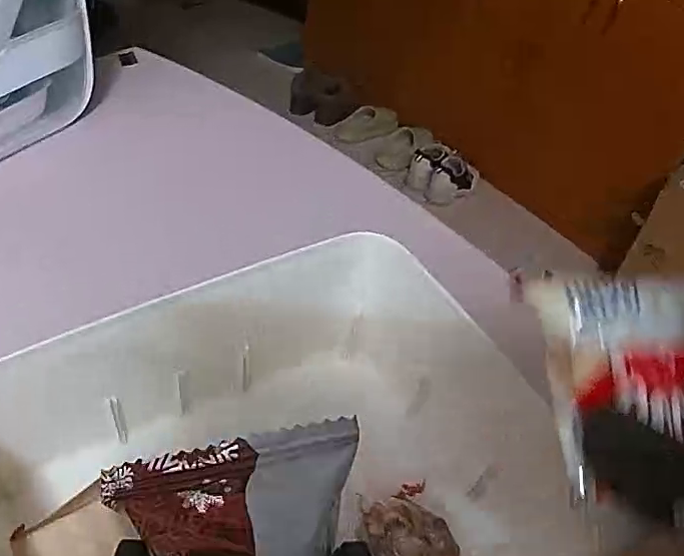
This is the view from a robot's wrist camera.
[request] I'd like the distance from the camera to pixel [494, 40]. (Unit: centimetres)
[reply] ~171.5 centimetres
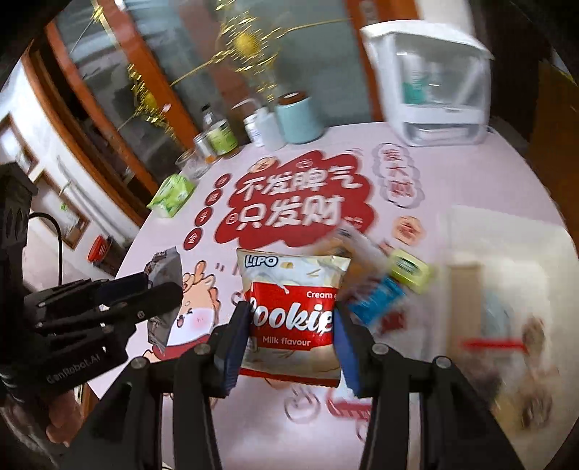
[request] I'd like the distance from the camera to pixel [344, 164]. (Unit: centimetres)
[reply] ~46.0 centimetres
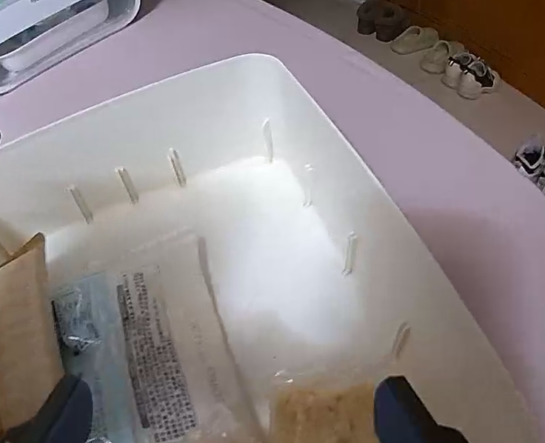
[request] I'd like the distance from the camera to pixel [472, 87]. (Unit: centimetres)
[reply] ~154.7 centimetres
